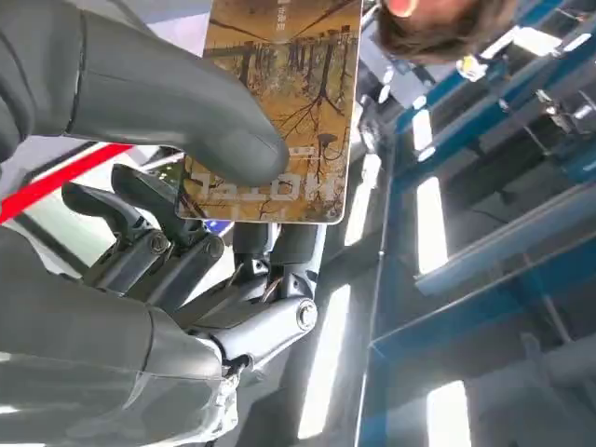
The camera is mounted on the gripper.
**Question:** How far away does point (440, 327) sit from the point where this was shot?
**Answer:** About 2.58 m from the camera.

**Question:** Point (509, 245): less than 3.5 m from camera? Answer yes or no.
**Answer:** yes

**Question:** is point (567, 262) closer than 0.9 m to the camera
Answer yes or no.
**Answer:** no

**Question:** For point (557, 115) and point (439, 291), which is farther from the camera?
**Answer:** The farther one is point (439, 291).

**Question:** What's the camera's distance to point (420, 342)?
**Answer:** It's roughly 2.67 m from the lens.

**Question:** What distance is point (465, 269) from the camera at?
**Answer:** Roughly 2.70 m.

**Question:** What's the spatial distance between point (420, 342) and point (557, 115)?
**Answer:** ~1.53 m

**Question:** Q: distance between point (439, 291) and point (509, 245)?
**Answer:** About 0.56 m apart.

